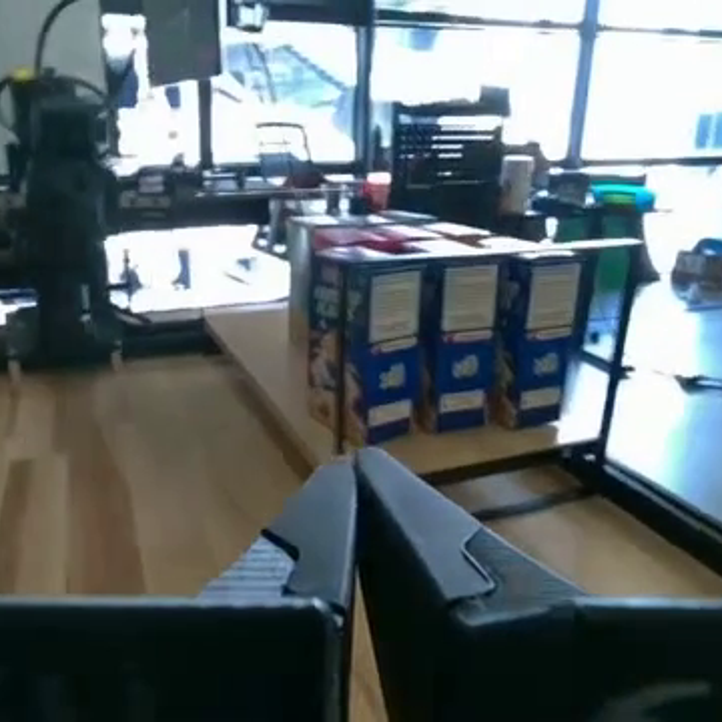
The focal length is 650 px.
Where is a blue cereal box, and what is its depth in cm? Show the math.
Location: (538, 273)
Opposite edges: (535, 427), (542, 252)
Size in pixels = sqrt((542 - 535)**2 + (427 - 252)**2) = 175 px
True size ~ 12.3 cm
Distance from the camera = focal length * true size / size in pixels = 650 * 12.3 / 175 = 45.7 cm
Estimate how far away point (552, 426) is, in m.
0.459
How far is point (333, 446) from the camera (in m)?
0.438
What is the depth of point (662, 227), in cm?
444.6
